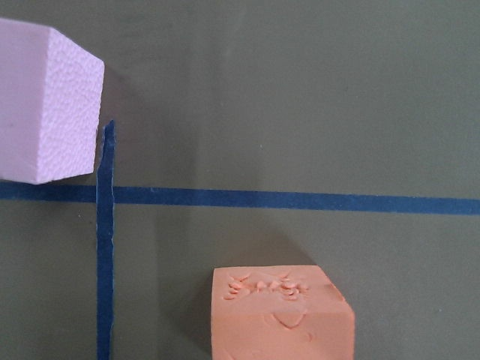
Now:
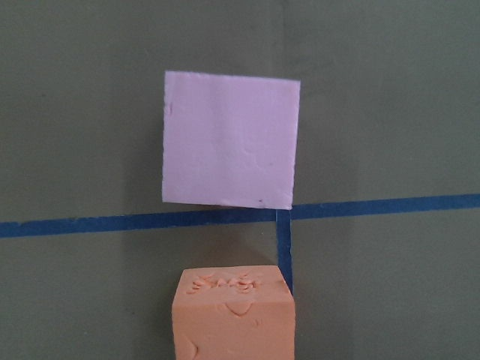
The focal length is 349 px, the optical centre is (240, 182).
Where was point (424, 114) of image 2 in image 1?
[280, 95]
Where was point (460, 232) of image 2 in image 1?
[316, 237]
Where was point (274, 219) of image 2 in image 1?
[94, 200]
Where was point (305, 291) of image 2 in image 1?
[128, 286]
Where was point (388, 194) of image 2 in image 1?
[232, 185]
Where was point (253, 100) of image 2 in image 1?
out of view
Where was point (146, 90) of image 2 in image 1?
out of view
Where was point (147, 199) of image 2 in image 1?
out of view
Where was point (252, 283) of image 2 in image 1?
moved
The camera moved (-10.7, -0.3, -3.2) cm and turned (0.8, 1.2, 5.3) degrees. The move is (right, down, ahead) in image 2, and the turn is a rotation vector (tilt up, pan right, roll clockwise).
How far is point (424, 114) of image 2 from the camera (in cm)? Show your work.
Same point in image 1: (280, 95)
Lens distortion: small
With the camera's turn undone = (280, 95) rotated by (-0.8, -1.2, -5.3) degrees = (265, 97)
Parallax in x = 265 - 424 = -159 px
Pixels from centre = 265 - 240 = 25 px
Depth = (focal length * move right - pixels from centre * move ahead) / parallax = (349 * (-10.7) - 25 * (-3.2)) / (-159) = (-3734.3 - (-80)) / (-159) = -3654.3 / (-159) = 23.0 cm
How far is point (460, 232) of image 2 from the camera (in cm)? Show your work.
Same point in image 1: (316, 237)
Lens distortion: small
With the camera's turn undone = (316, 237) rotated by (-0.8, -1.2, -5.3) degrees = (314, 235)
Parallax in x = 314 - 460 = -146 px
Pixels from centre = 314 - 240 = 74 px
Depth = (focal length * move right - pixels from centre * move ahead) / parallax = (349 * (-10.7) - 74 * (-3.2)) / (-146) = (-3734.3 - (-236.8)) / (-146) = -3497.5 / (-146) = 24.0 cm
